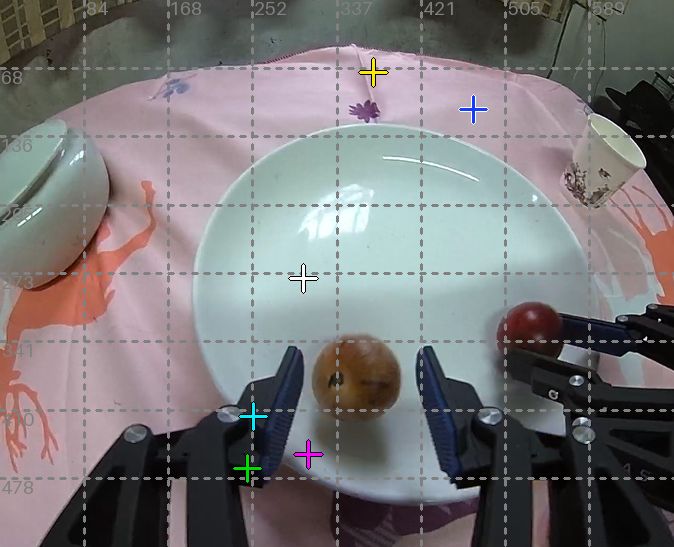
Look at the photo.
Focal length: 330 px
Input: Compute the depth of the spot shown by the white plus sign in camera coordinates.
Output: About 7.7 in.
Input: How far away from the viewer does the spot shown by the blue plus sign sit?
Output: About 11.9 in.
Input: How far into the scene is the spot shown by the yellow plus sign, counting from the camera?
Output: About 12.7 in.
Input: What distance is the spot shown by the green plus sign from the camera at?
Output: About 2.5 in.
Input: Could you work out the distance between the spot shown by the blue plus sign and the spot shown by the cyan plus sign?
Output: About 14.0 in.
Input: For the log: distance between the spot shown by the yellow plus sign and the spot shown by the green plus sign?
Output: About 15.1 in.
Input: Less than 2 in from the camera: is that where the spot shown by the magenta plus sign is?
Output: Nope.
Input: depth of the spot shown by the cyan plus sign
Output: About 3.2 in.
